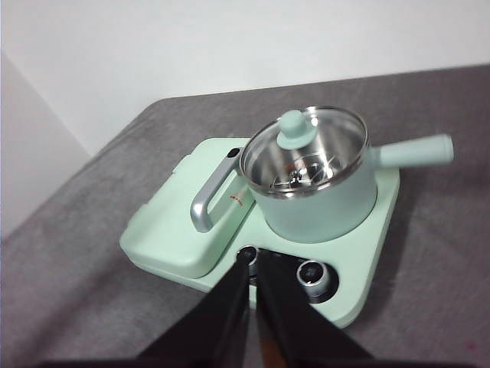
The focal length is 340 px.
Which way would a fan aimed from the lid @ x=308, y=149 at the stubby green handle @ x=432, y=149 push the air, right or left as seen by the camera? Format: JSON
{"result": "right"}
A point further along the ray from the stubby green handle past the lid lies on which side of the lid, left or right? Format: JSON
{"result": "left"}
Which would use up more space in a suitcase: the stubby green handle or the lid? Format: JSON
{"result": "the lid"}
